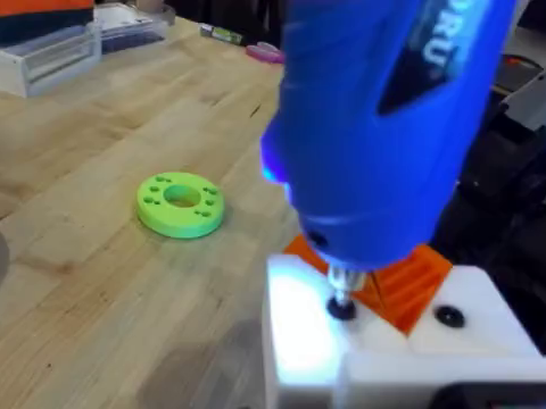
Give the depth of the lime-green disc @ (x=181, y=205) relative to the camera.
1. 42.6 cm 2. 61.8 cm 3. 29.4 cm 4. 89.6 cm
1
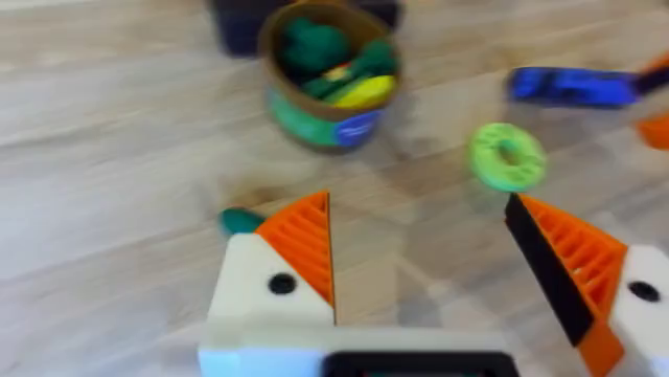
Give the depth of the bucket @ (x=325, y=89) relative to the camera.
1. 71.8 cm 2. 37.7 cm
2
